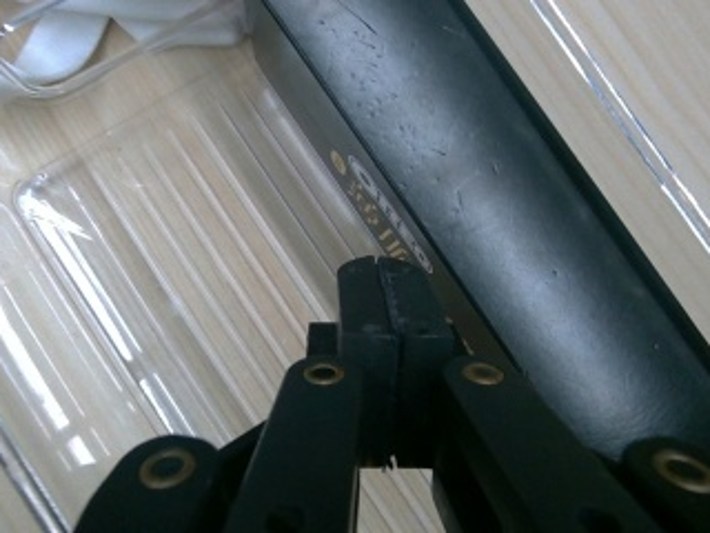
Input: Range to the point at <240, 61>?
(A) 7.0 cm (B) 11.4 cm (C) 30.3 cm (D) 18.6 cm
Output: (D) 18.6 cm
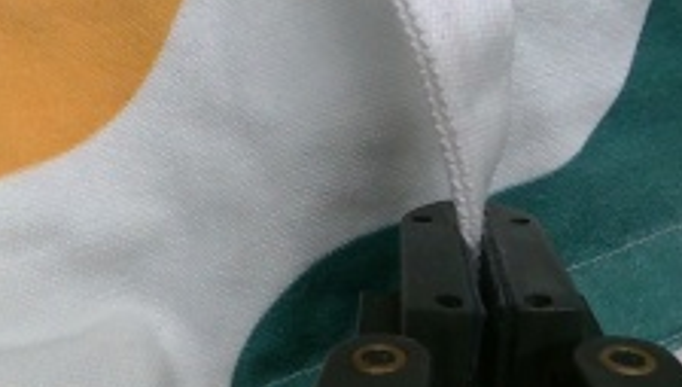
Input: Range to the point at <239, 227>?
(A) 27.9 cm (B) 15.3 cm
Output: (B) 15.3 cm
